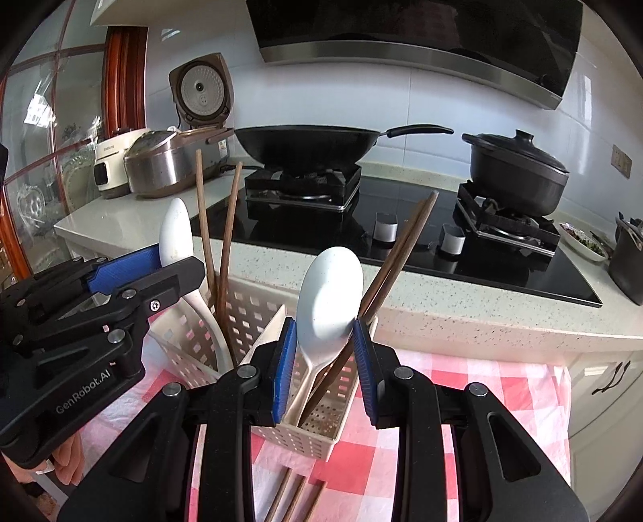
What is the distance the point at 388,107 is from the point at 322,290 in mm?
735

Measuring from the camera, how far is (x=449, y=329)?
0.807 feet

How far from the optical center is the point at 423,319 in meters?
0.248

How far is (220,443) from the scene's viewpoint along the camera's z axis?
1.86 inches

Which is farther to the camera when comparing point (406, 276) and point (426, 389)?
point (406, 276)

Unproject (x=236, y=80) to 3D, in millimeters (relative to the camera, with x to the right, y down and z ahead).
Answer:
(-311, -667, 668)

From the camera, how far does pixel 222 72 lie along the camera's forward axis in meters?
0.550

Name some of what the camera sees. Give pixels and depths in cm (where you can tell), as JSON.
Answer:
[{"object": "lidded pot", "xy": [519, 173], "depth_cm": 31.0}, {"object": "stove", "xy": [437, 217], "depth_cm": 45.9}, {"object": "black wok", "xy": [306, 145], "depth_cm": 38.3}, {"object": "cloth", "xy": [459, 383]}]

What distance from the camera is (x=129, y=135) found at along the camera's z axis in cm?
56.9

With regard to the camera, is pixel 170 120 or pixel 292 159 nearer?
pixel 292 159

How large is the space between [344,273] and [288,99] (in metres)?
0.799

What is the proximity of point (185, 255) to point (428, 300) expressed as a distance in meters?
0.243

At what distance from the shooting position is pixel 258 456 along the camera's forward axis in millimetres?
192

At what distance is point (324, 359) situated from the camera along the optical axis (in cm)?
12.3

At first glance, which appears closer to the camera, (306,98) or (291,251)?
(291,251)

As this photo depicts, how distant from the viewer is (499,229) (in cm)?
38.1

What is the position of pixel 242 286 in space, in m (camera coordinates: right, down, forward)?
(-0.067, 0.017, 0.199)

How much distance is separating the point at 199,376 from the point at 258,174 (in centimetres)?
42.6
